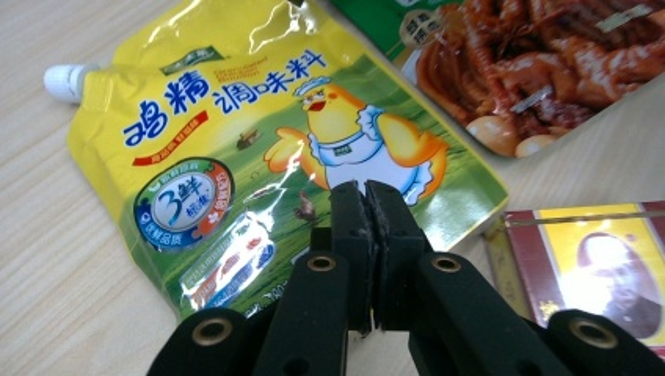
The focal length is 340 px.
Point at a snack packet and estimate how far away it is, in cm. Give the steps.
Position in the image: (243, 112)
Edge pixels: (138, 265), (385, 67)
Apparent size = √((385 - 138)² + (265 - 67)²) = 317 px
True size ≈ 14.4 cm
Distance from the camera = focal length × true size / apparent size = 340 × 14.4 / 317 = 15.4 cm
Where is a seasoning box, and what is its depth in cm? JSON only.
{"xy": [576, 256], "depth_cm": 11.3}
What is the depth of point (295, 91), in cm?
16.2
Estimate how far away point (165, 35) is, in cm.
19.7
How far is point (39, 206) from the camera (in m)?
0.16
